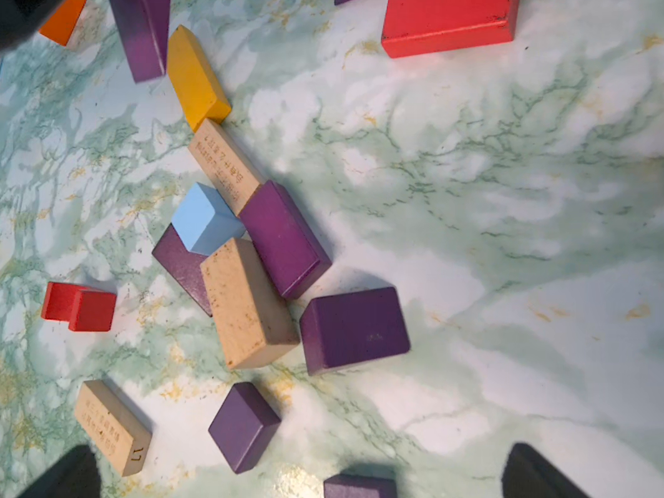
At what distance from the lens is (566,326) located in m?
0.170

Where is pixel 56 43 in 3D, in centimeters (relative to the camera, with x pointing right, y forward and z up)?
(-32.2, 44.6, 22.4)

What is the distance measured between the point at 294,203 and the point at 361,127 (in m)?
0.054

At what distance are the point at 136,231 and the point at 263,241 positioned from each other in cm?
13.8

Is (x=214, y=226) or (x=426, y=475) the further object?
(x=214, y=226)

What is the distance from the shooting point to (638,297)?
16.1cm

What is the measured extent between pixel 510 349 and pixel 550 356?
0.53 inches

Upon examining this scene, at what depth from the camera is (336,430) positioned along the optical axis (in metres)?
0.208

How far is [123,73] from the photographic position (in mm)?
358

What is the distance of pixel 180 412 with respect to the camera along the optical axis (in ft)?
0.846

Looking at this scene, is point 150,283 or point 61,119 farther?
point 61,119

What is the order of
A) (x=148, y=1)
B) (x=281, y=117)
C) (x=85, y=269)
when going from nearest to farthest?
1. (x=148, y=1)
2. (x=281, y=117)
3. (x=85, y=269)

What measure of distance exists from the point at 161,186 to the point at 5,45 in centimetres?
20.1

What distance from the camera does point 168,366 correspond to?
0.882 feet

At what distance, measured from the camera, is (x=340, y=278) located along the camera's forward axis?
0.220 metres

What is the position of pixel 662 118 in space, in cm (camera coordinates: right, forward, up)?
(12.0, 16.6, 4.5)

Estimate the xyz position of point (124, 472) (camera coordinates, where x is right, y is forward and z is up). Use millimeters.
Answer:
(-132, 257, -131)

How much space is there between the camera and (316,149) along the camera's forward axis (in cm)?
24.0

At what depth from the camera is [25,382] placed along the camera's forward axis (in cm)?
35.4

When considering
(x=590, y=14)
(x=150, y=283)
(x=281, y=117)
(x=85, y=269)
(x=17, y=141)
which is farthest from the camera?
(x=17, y=141)

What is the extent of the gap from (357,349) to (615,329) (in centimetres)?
9.4

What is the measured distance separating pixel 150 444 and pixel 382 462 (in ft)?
0.525

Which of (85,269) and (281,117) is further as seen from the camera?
(85,269)
